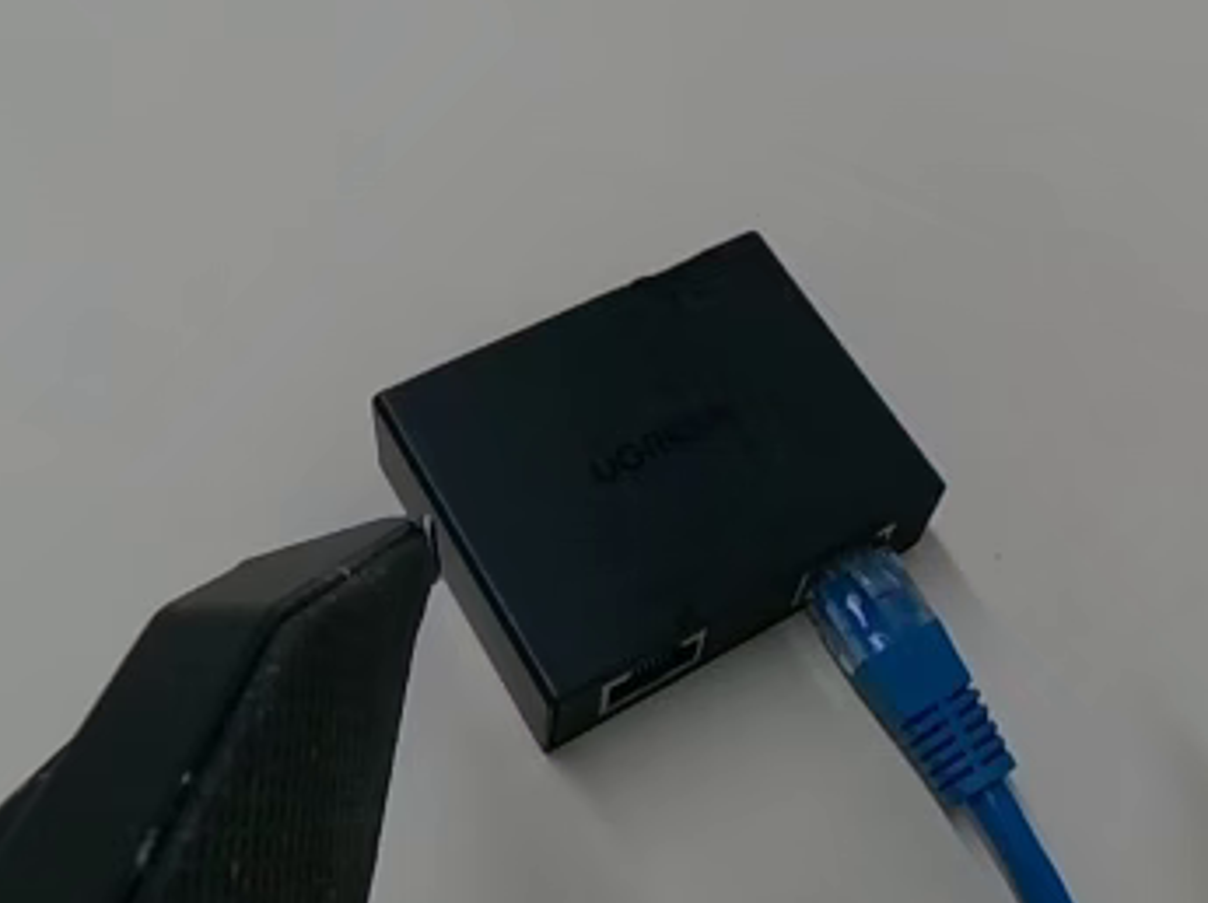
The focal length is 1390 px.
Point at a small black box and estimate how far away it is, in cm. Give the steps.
Pixel: (639, 467)
Edge pixels: (569, 311), (751, 630)
Size in pixels = √((751 − 569)² + (630 − 311)²) = 367 px
Actual size ≈ 4.5 cm
Distance from the camera = focal length × actual size / size in pixels = 1390 × 4.5 / 367 = 17.0 cm
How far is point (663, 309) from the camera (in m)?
0.17
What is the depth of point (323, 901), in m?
0.08
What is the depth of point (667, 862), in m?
0.16
